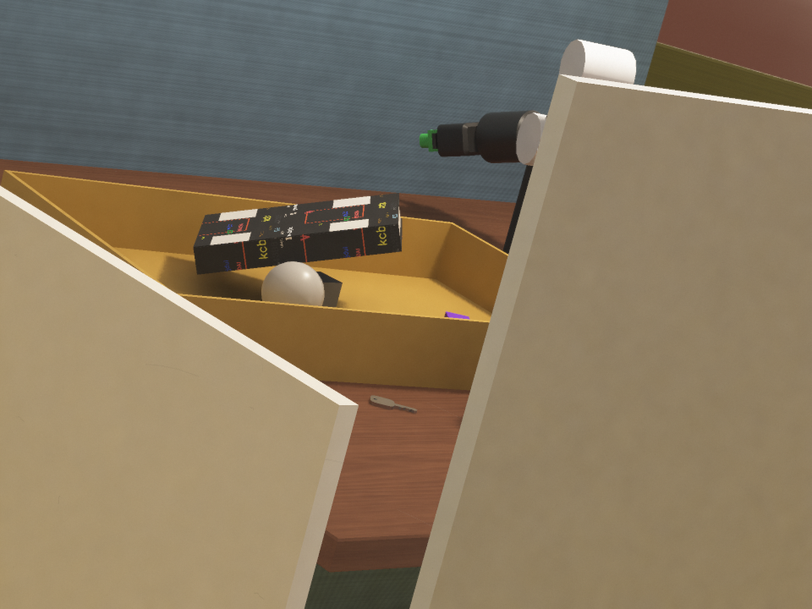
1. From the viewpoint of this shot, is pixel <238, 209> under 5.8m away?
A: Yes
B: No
A: Yes
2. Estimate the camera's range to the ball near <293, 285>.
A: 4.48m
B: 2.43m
B: 2.43m
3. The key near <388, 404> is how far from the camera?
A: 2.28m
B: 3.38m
A: 2.28m
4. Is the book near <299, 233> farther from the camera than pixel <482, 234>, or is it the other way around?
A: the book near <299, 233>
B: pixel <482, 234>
B: pixel <482, 234>
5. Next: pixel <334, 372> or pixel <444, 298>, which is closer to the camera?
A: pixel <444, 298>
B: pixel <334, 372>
B: pixel <334, 372>
